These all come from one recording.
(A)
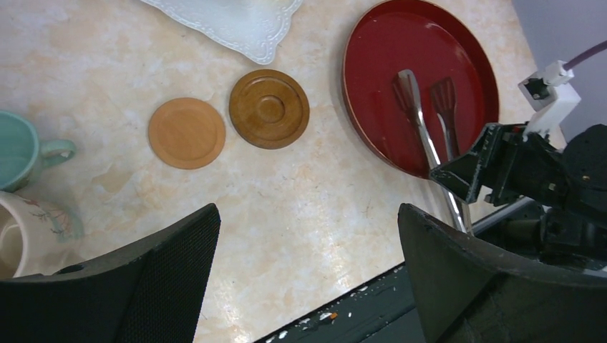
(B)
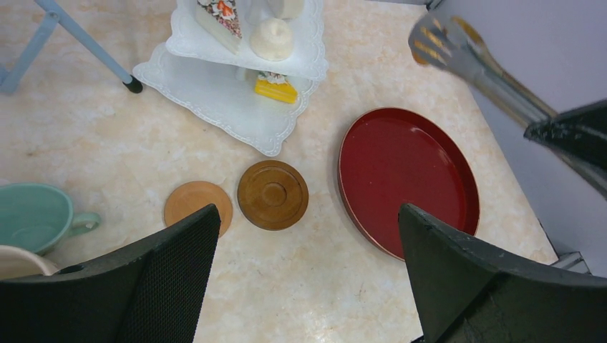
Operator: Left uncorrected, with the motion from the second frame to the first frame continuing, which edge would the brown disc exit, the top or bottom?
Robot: top
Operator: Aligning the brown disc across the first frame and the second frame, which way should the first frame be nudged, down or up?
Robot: down
